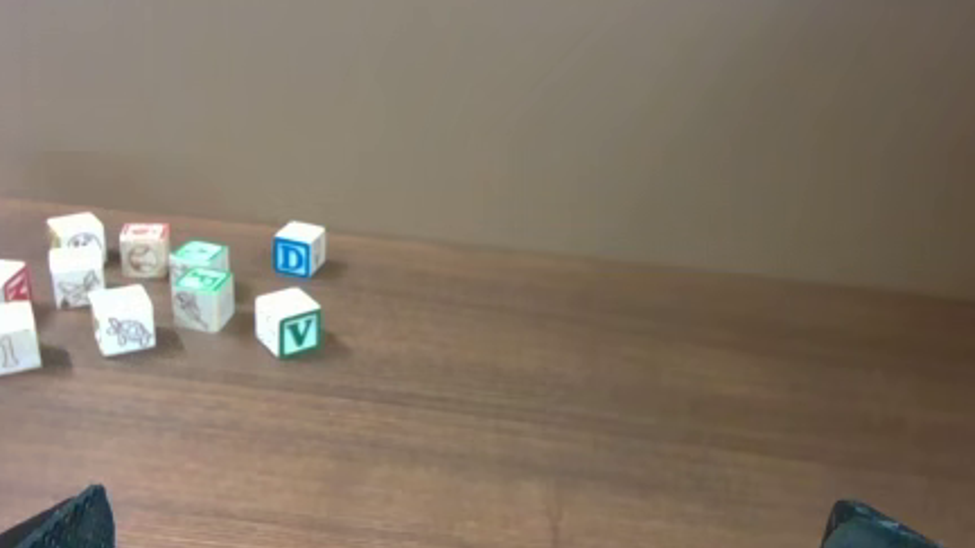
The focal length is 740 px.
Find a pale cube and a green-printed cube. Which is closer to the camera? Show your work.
Pale cube: pixel (1, 323), depth ≈ 39.8 cm
Green-printed cube: pixel (206, 283), depth ≈ 45.5 cm
Compare the depths: 39.8 < 45.5
Closer: pale cube
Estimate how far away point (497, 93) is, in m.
0.579
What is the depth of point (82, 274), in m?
0.466
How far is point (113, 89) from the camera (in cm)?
58.2
